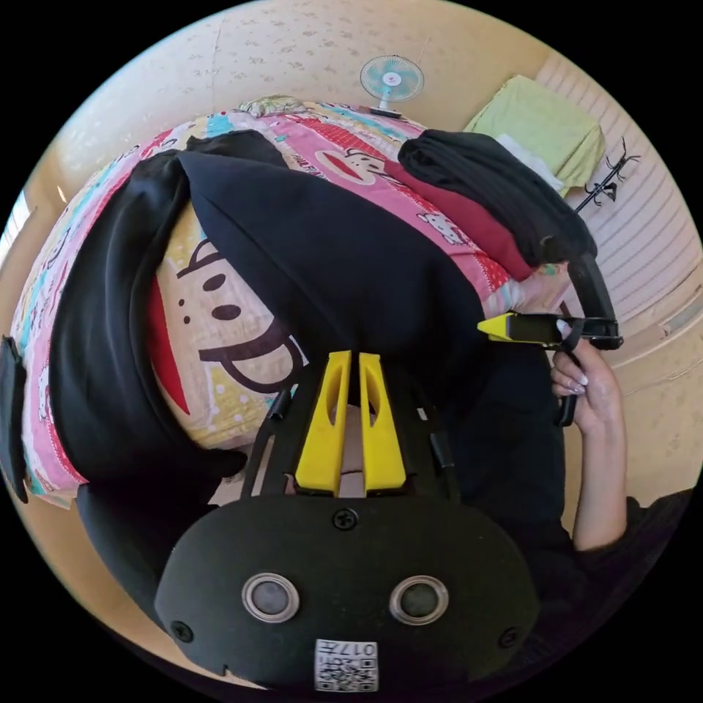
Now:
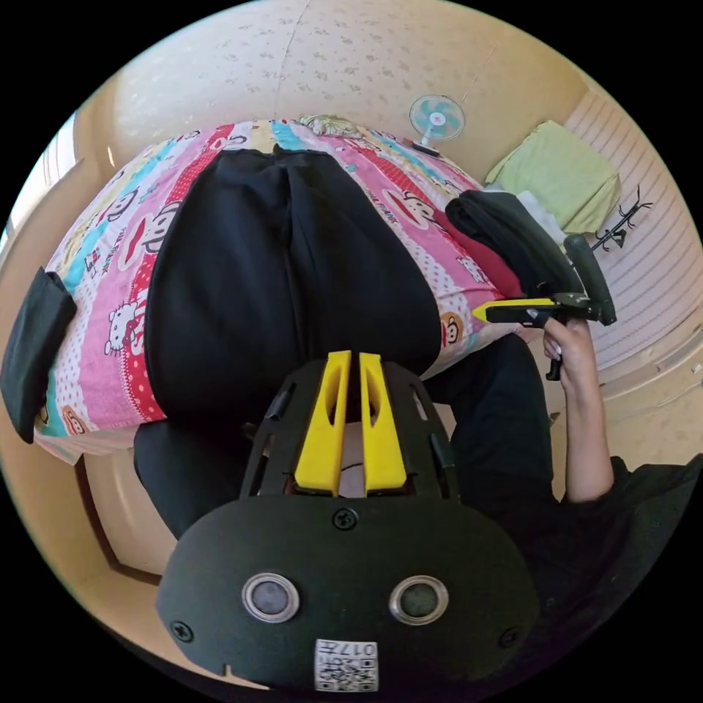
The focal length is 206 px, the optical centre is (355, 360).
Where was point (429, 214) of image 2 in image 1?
[378, 168]
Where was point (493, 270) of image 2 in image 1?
[475, 226]
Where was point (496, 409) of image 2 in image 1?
[493, 429]
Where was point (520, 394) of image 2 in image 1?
[528, 405]
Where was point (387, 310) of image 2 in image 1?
[281, 317]
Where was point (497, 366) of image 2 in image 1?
[493, 363]
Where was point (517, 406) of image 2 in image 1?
[524, 424]
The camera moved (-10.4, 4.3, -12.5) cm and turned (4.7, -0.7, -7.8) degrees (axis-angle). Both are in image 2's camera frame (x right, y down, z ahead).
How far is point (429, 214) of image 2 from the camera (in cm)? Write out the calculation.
Match in image 1: (378, 168)
Lens distortion: too large to triangulate
Depth ≈ 49.8 cm
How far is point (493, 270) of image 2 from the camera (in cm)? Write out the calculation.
Match in image 1: (475, 226)
Lens distortion: too large to triangulate
Depth ≈ 43.0 cm
